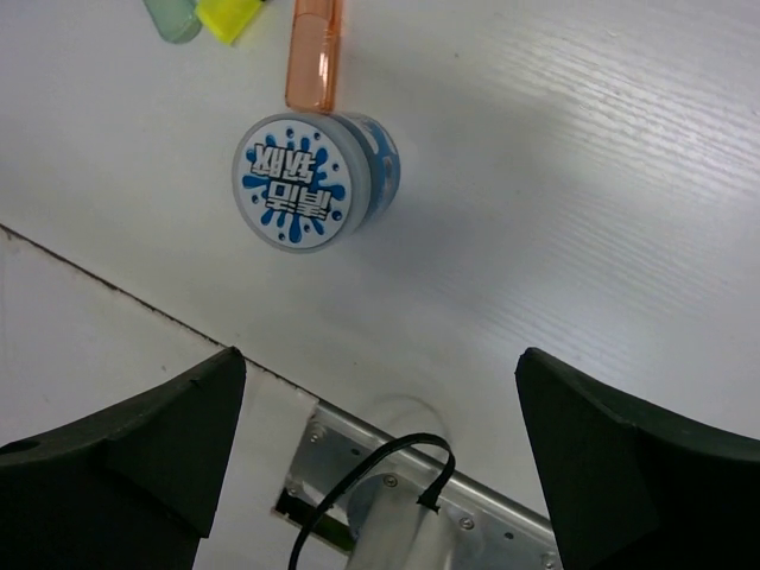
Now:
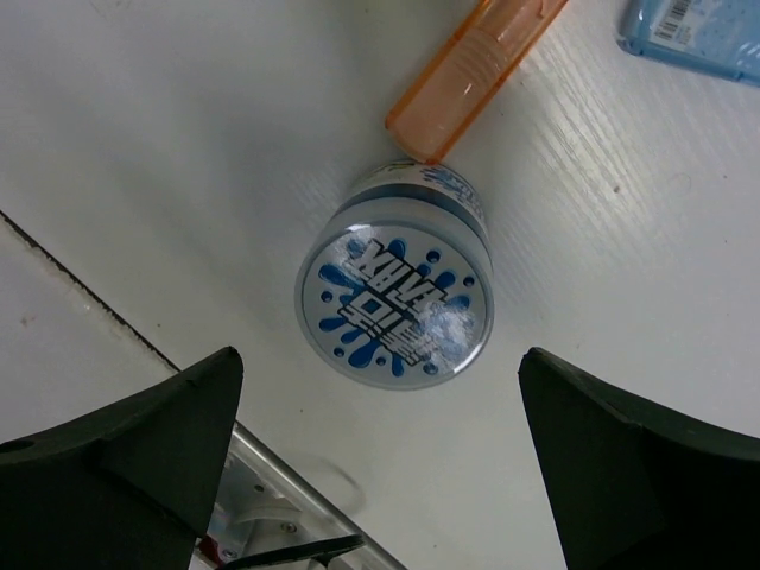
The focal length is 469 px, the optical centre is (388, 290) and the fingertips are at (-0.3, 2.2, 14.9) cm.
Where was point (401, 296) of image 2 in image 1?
[290, 172]
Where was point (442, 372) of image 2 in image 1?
[344, 213]
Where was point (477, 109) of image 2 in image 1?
[334, 63]
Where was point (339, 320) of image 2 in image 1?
[269, 211]
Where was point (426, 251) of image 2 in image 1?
[285, 131]
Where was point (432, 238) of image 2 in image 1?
[283, 121]
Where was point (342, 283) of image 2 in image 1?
[257, 184]
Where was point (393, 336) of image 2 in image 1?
[302, 204]
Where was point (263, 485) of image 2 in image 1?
[358, 448]
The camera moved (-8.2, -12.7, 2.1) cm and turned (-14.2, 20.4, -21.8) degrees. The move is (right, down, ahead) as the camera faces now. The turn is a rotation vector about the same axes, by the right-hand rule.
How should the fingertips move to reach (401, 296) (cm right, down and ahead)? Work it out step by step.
Match in image 1: (290, 172)
Lens distortion: small
Corrected for the turn = (290, 172) rotated by (14.2, -20.4, 21.8) degrees = (167, -64)
Parallax in y = -64 - 296 = -360 px
Pixels from centre = -64 - 290 = -354 px
Depth = (focal length * move down - pixels from centre * move ahead) / parallax = (469 * (-12.7) - (-354) * 2.1) / (-360) = (-5956.3 - (-743.4)) / (-360) = -5212.9 / (-360) = 14.5 cm
Right of the camera = (x - centre x) * depth / focal length = (401 - 388) * 14.5 / 469 = 0.4 cm
Down from the camera = (y - centre y) * depth / focal length = (296 - 290) * 14.5 / 469 = 0.2 cm
Offset = (right, down, depth) - fingertips = (0.4, 0.2, 14.5) - (-0.3, 2.2, 14.9) = (0.7, -2.0, -0.4) cm
If I closed now, would that point be between the fingertips? maybe
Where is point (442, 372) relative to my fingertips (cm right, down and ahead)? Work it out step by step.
Match in image 1: (344, 213)
Lens distortion: small
Corrected for the turn = (344, 213) rotated by (14.2, -20.4, 21.8) degrees = (218, 25)
Parallax in y = 25 - 372 = -347 px
Pixels from centre = 25 - 290 = -265 px
Depth = (focal length * move down - pixels from centre * move ahead) / parallax = (469 * (-12.7) - (-265) * 2.1) / (-347) = (-5956.3 - (-556.5)) / (-347) = -5399.8 / (-347) = 15.6 cm
Right of the camera = (x - centre x) * depth / focal length = (442 - 388) * 15.6 / 469 = 1.8 cm
Down from the camera = (y - centre y) * depth / focal length = (372 - 290) * 15.6 / 469 = 2.7 cm
Offset = (right, down, depth) - fingertips = (1.8, 2.7, 15.6) - (-0.3, 2.2, 14.9) = (2.1, 0.5, 0.7) cm
If I closed now, would that point be between the fingertips? maybe
